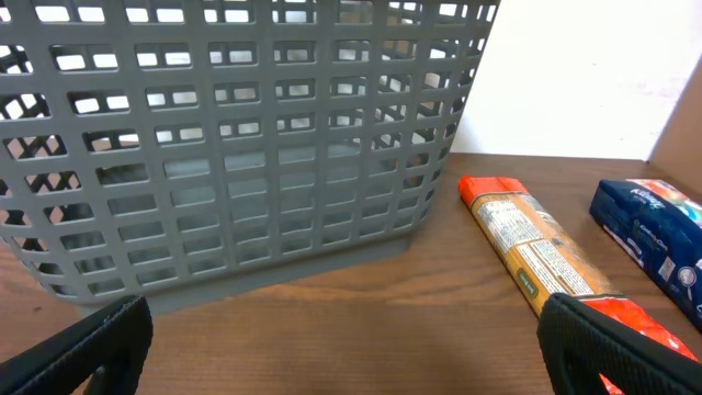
The surface at x=528, y=229 is at a depth of 0.37 metres.
Comparing how far the surface at x=218, y=139 and the blue packet at x=658, y=236 are from the camera, the nearer is the surface at x=218, y=139.
The orange tube packet at x=532, y=247 appears at a camera distance of 0.35 metres.
